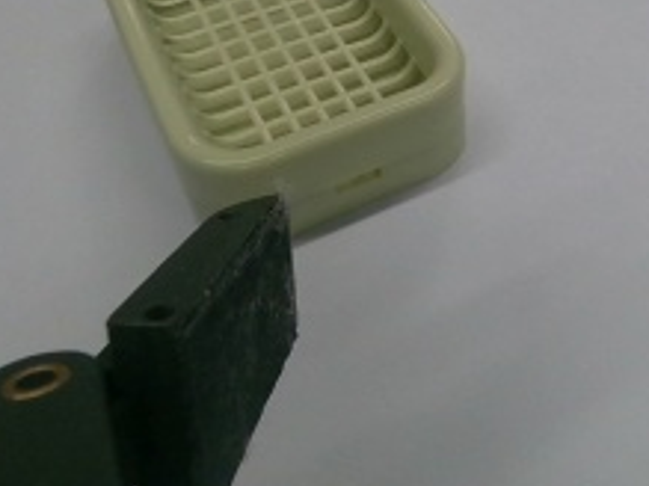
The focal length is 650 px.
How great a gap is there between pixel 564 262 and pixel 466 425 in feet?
0.176

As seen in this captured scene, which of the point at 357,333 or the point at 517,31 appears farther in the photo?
the point at 517,31

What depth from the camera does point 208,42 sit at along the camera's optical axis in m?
0.214

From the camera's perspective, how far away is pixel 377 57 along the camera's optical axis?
0.198 m

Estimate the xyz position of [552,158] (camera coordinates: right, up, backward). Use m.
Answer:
(0.071, 0.026, -0.192)

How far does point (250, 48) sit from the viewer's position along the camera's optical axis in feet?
0.676

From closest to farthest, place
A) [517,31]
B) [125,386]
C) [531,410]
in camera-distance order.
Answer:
1. [125,386]
2. [531,410]
3. [517,31]

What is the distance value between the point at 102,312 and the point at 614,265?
0.454 feet

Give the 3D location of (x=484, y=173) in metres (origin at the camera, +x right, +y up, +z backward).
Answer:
(0.049, 0.021, -0.192)

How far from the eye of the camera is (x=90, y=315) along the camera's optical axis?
18.2 cm

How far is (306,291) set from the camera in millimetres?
178

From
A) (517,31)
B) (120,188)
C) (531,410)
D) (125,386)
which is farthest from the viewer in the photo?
(517,31)

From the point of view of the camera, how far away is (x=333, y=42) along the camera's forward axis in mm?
209

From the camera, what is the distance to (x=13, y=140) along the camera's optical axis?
219 millimetres

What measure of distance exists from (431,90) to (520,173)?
0.042 meters

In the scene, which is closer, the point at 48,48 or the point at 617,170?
the point at 617,170

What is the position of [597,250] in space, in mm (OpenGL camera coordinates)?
(77, -2, -173)

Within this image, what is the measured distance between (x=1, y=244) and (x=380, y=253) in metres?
0.105

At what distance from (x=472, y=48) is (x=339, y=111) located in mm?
63

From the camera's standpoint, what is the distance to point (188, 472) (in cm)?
7.5

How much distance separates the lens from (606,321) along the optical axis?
16.2 centimetres
